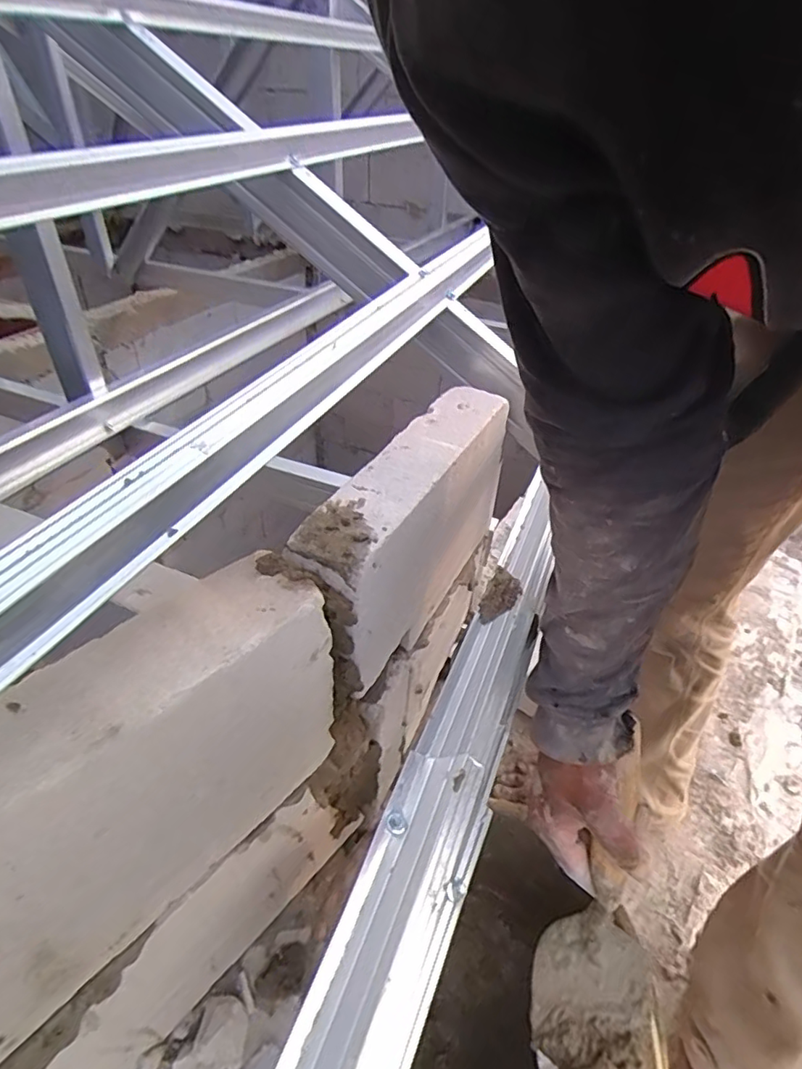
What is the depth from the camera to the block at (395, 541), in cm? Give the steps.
Edge pixels: (498, 397), (356, 697)
Real size parallel to the image plane ≈ 35.9 cm
Size in pixels = √((498 - 356)² + (697 - 397)²) = 332 px
Focal length ≈ 560 px
Depth = focal length × real size / size in pixels = 560 × 35.9 / 332 = 60.6 cm
